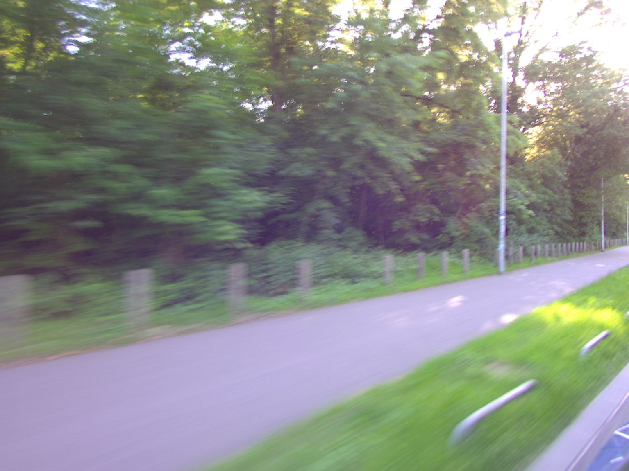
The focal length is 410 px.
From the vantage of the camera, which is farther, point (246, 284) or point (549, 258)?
point (549, 258)

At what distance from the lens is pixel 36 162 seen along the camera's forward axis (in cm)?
586

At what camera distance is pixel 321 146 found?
12.5 metres

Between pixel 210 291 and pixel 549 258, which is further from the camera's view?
pixel 549 258

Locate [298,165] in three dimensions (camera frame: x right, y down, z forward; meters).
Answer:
(-0.47, -1.90, 11.39)

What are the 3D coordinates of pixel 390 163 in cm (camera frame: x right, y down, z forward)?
(211, -195, 1145)

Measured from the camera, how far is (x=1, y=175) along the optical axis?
7.66 meters

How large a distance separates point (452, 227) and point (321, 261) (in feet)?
33.0

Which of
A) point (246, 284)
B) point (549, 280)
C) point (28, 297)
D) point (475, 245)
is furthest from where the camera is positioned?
point (475, 245)

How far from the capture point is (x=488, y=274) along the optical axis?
14.6m

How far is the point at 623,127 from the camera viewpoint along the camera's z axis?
96.6 ft

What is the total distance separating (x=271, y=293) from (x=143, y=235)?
297 centimetres

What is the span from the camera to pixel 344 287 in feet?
32.6

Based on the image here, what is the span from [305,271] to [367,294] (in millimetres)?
1954

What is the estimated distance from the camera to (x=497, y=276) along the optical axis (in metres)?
14.1

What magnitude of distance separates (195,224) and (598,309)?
7.37 metres

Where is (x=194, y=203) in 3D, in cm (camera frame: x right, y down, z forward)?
(-250, -63, 837)

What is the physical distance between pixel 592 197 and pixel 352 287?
105ft

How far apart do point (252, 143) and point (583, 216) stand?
3381 cm

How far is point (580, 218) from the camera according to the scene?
34.2 meters

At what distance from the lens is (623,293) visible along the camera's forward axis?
948 centimetres

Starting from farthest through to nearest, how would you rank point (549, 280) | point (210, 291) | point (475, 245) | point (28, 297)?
point (475, 245)
point (549, 280)
point (210, 291)
point (28, 297)
